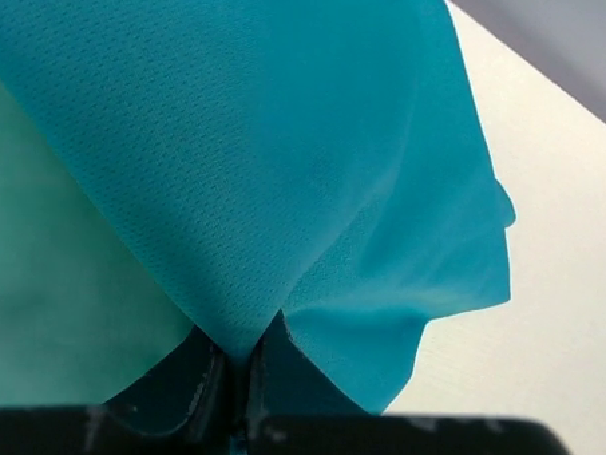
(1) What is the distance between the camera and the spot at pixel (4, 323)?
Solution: 17.8 cm
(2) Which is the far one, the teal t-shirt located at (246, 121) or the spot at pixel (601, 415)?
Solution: The spot at pixel (601, 415)
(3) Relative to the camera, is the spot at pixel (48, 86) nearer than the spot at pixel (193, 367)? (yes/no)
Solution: No
